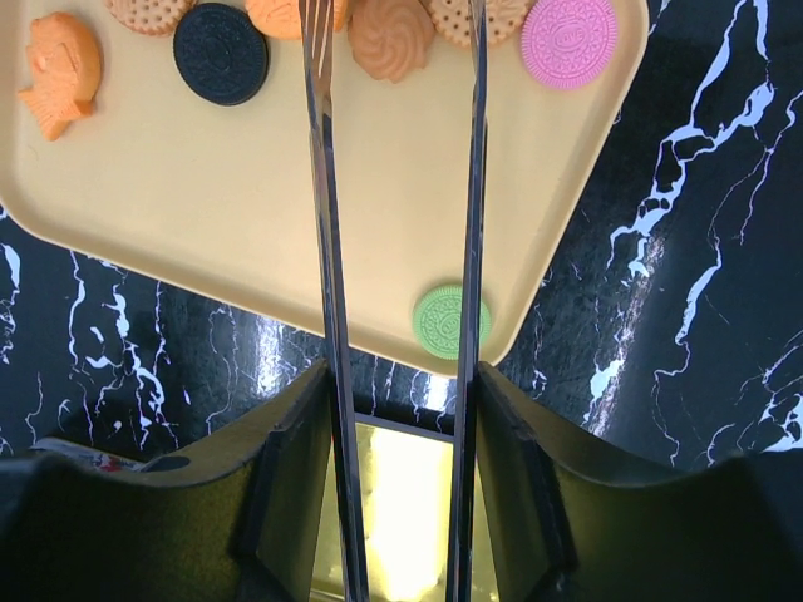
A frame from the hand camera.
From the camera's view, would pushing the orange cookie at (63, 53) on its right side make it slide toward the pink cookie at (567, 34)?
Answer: No.
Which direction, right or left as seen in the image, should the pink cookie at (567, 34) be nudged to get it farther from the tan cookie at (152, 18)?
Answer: Right.
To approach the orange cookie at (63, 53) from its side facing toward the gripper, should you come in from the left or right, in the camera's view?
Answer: Right.
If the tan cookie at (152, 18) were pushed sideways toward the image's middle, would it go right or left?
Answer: Right.
